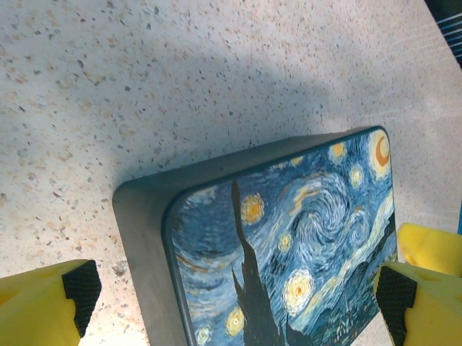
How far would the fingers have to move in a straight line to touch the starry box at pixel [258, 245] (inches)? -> Looks like 1.2 inches.
